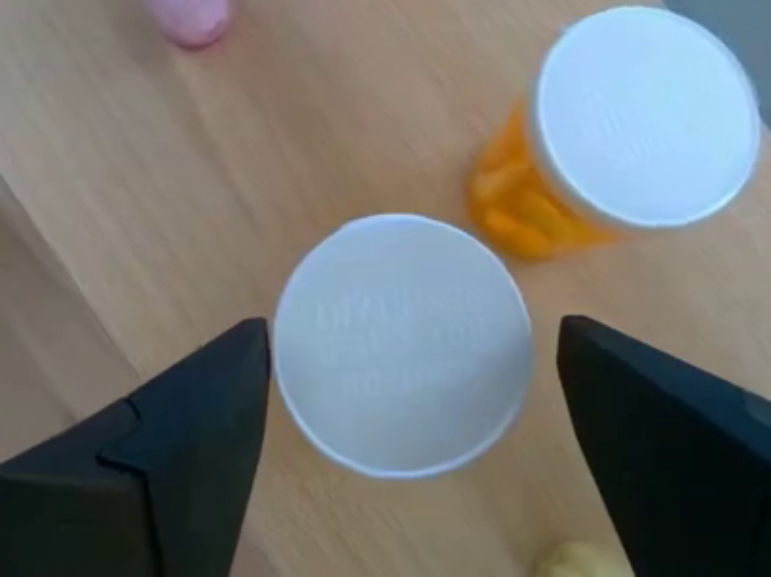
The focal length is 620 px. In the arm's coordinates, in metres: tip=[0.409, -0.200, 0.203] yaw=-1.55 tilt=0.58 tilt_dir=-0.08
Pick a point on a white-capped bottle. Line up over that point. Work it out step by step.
White-capped bottle: pixel (399, 344)
Spot straight below the gripper: (423, 342)
Gap right in the picture ≈ -0.005 m
Gap up in the picture ≈ -0.001 m
Picture right, in the arm's axes = (cos(yaw), sin(yaw)) = (cos(-1.55), sin(-1.55)) = (0.021, -1.000)
Picture up, in the arm's axes = (-sin(yaw), cos(yaw)) = (1.000, 0.021)
Move = gap right · picture right + gap up · picture up = -0.005 · (0.021, -1.000) + (-0.001) · (1.000, 0.021) = (-0.001, 0.005) m
Target = tip + move = (0.409, -0.200) + (-0.001, 0.005) = (0.408, -0.195) m
Distance to move = √((-0.001)² + 0.005²) = 0.005 m
Lined up before the move (within 0.02 m)? 0.005 < 0.02, so yes
